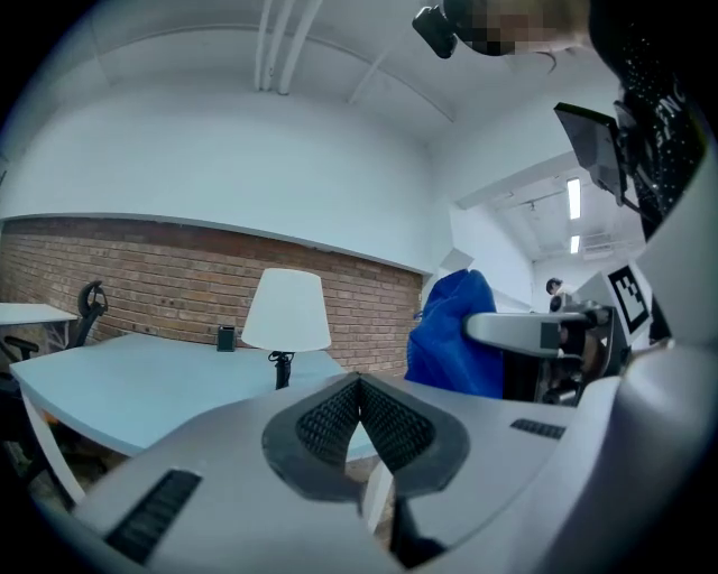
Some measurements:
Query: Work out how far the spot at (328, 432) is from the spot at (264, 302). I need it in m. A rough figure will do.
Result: 0.34 m.
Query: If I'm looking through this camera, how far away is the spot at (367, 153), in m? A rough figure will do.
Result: 1.26 m.
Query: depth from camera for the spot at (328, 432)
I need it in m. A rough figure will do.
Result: 0.07 m.
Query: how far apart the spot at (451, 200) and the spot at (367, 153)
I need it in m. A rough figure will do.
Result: 0.91 m.
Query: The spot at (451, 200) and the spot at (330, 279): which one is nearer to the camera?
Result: The spot at (330, 279).
